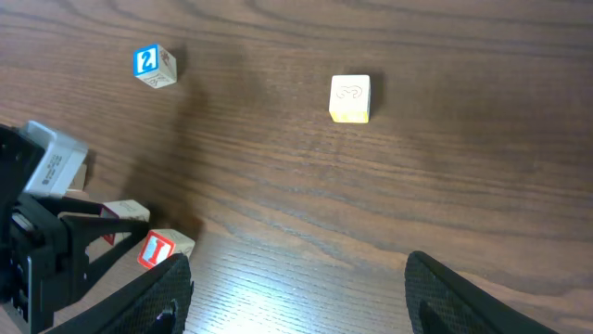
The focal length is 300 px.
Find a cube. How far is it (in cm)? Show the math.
Position in the image: (350, 86)
Edge pixels: (349, 75), (349, 122)
Size in the image = 122 - 75 = 47 px
True size ~ 3.8 cm
Distance from the camera = focal length * true size / size in the image = 300 * 3.8 / 47 = 24.3 cm
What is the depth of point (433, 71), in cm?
25.1
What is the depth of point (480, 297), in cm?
6.5
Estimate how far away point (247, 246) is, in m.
0.267
